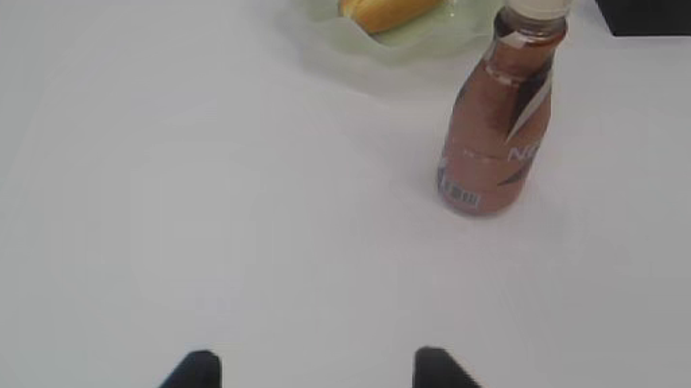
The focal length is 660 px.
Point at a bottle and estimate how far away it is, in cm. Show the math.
Position in the image: (501, 111)
Edges: (472, 72), (550, 102)
Span in the image = sqrt((550 - 472)^2 + (102 - 72)^2) = 84 px
Actual span ≈ 4.6 cm
Depth = focal length * actual span / span in the image = 660 * 4.6 / 84 = 36.1 cm
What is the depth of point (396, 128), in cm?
48.8
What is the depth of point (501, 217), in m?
0.44
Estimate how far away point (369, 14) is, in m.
0.54
